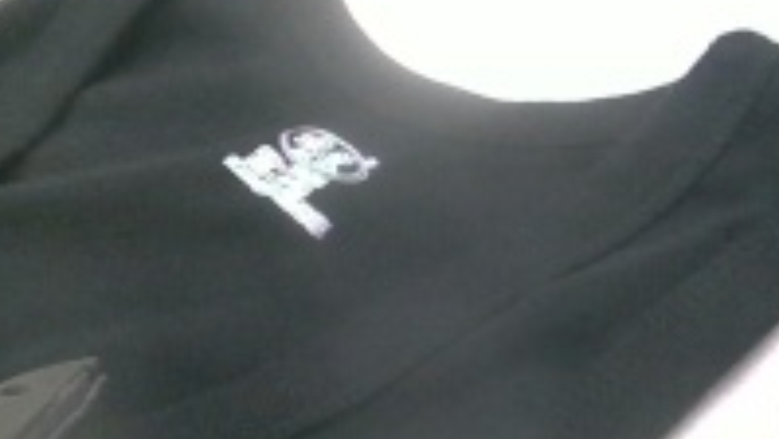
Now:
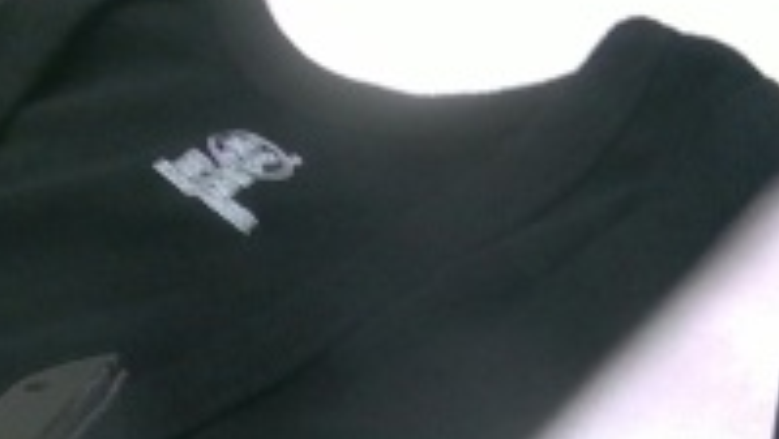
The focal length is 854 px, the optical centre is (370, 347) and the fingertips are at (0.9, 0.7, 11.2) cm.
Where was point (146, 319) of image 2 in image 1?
[214, 325]
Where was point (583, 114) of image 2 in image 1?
[682, 132]
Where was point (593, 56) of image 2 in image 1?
[694, 69]
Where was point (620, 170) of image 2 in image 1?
[720, 194]
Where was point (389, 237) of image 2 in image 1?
[472, 252]
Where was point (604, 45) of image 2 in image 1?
[707, 58]
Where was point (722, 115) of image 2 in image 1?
out of view
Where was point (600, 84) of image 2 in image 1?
[701, 100]
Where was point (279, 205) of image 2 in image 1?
[355, 210]
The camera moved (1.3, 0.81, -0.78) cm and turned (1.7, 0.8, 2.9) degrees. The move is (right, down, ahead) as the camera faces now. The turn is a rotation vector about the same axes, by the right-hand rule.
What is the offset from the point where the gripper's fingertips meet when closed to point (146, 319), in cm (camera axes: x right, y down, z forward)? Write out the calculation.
Match in image 1: (214, 325)
Lens distortion: small
With the camera's turn undone = (214, 325) rotated by (-1.7, -0.8, -2.9) degrees = (201, 359)
Parallax in x = 201 - 146 = 55 px
Pixels from centre = 201 - 370 = -169 px
Depth = (focal length * move right - pixels from centre * move ahead) / parallax = (854 * 1.3 - (-169) * (-0.78)) / 55 = (1110.2 - 131.82) / 55 = 978.38 / 55 = 17.8 cm
Right of the camera = (x - centre x) * depth / focal length = (146 - 370) * 17.8 / 854 = -4.7 cm
Down from the camera = (y - centre y) * depth / focal length = (319 - 347) * 17.8 / 854 = -0.6 cm
From the fingertips = (right, down, depth) - fingertips = (-4.7, -0.6, 17.8) - (0.9, 0.7, 11.2) = (-5.6, -1.3, 6.6) cm
Is that point where the fingertips would close? no
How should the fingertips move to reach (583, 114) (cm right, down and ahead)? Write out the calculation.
Match in image 1: (682, 132)
Lens distortion: small
With the camera's turn undone = (682, 132) rotated by (-1.7, -0.8, -2.9) degrees = (656, 145)
Parallax in x = 656 - 583 = 73 px
Pixels from centre = 656 - 370 = 286 px
Depth = (focal length * move right - pixels from centre * move ahead) / parallax = (854 * 1.3 - 286 * (-0.78)) / 73 = (1110.2 - (-223.08)) / 73 = 1333.28 / 73 = 18.3 cm
Right of the camera = (x - centre x) * depth / focal length = (583 - 370) * 18.3 / 854 = 4.6 cm
Down from the camera = (y - centre y) * depth / focal length = (114 - 347) * 18.3 / 854 = -5.0 cm
From the fingertips = (right, down, depth) - fingertips = (4.6, -5.0, 18.3) - (0.9, 0.7, 11.2) = (3.7, -5.7, 7.1) cm
Is that point where the fingertips would close? no
